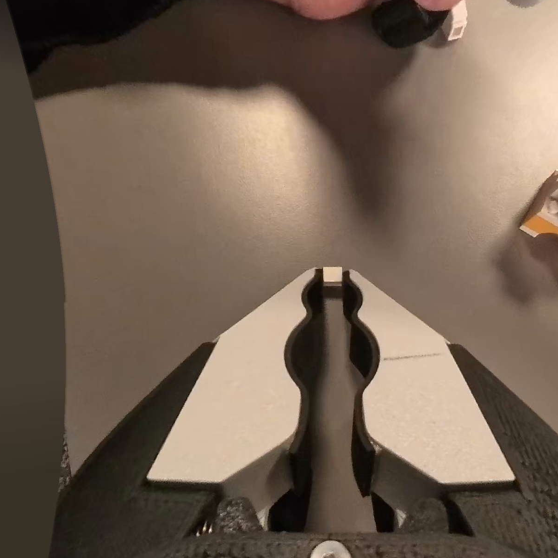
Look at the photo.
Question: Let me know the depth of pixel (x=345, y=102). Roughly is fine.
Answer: Roughly 7 inches

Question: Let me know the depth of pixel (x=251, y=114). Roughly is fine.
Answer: Roughly 7 inches

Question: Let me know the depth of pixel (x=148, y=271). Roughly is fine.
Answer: Roughly 6 inches

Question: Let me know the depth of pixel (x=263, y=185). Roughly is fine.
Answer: Roughly 7 inches

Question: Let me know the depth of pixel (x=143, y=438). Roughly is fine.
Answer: Roughly 3 inches

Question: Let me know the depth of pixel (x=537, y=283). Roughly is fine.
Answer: Roughly 6 inches

